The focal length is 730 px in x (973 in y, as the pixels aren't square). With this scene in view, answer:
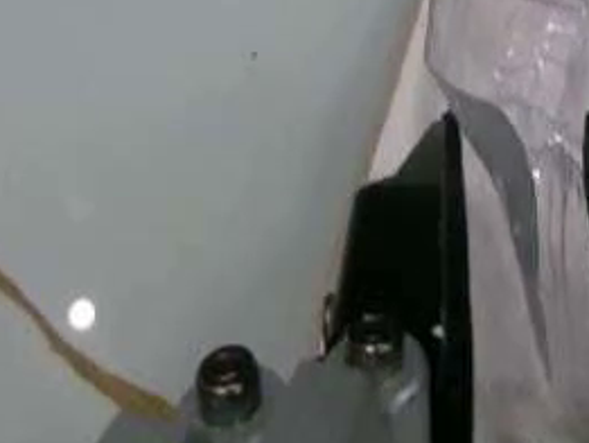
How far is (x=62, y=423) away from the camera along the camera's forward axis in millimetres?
110

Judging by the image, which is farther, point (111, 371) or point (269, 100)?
point (269, 100)

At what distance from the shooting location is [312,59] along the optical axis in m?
0.156

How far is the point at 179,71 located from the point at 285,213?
32mm

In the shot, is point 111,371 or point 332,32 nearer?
point 111,371

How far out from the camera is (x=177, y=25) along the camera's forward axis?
15.3 centimetres

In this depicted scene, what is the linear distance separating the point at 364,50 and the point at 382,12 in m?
0.014

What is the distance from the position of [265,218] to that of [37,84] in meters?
0.044

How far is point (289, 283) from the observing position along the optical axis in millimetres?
126

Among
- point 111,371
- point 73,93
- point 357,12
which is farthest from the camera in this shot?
point 357,12

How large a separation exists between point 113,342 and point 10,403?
0.014 m

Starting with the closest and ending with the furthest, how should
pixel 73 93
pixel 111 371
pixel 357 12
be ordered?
1. pixel 111 371
2. pixel 73 93
3. pixel 357 12

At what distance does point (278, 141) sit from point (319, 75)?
1.8cm

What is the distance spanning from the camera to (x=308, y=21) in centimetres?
16.2

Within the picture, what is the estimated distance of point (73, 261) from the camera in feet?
0.402

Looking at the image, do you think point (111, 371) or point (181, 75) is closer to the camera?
point (111, 371)

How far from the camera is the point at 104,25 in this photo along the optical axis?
15.0 centimetres

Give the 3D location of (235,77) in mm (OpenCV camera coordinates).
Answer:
(-11, -21, 149)

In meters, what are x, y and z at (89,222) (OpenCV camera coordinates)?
(-0.032, 0.000, 0.126)

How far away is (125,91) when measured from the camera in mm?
142

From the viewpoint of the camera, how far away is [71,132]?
0.135m

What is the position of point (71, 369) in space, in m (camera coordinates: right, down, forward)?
(-0.031, 0.016, 0.114)
